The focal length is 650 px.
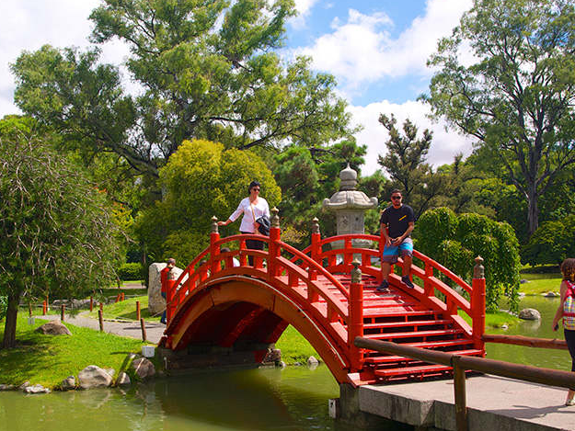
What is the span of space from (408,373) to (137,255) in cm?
3954

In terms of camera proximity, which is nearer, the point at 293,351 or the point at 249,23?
the point at 293,351

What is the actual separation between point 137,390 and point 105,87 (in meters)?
21.9

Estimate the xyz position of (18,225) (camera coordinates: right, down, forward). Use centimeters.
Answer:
(-551, 21, 1298)

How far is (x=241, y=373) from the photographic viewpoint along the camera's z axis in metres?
14.6

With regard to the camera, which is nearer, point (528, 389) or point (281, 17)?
point (528, 389)

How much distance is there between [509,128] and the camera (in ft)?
139

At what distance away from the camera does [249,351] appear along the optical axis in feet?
49.9

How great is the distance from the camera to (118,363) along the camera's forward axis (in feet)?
45.3

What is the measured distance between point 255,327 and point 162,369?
2301 mm

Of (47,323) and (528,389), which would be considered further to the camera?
(47,323)

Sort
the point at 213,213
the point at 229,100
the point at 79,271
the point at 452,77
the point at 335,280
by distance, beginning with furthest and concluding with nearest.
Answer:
the point at 452,77, the point at 229,100, the point at 213,213, the point at 79,271, the point at 335,280

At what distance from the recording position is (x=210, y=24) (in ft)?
111

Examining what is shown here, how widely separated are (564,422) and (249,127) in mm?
26643

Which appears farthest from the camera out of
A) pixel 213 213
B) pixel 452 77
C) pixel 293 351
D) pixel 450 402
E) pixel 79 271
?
pixel 452 77

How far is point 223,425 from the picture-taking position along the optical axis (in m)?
10.3

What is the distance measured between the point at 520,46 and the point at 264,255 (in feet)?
119

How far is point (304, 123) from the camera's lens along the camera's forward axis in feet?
107

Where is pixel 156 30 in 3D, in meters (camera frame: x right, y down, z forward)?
(-6.84, -9.68, 33.48)

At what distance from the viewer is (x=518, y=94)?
43330 millimetres

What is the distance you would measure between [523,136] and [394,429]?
3684 cm

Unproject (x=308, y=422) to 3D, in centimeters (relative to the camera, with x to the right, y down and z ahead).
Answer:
(31, 321, 1026)

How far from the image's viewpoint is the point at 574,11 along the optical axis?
41735 millimetres
